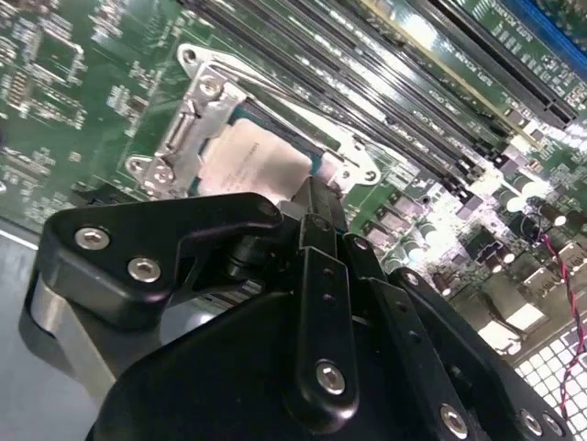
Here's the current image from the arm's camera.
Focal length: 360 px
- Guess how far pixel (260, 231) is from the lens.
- 10.5 centimetres.
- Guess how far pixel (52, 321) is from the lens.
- 7.2 centimetres.
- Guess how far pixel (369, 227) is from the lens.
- 18.7 centimetres.
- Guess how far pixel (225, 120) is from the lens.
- 15.5 centimetres.
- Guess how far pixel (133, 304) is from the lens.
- 6.6 centimetres.
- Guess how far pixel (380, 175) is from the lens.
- 17.5 centimetres.
